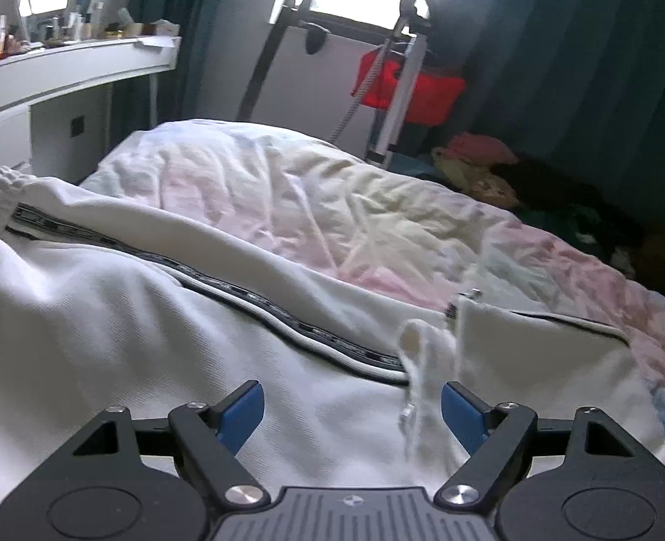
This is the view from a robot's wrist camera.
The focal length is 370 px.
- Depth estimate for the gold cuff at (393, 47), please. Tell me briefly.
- No gold cuff in view, so I can't say.
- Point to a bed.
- (351, 211)
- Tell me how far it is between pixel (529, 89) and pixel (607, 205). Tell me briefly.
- About 0.65 m.
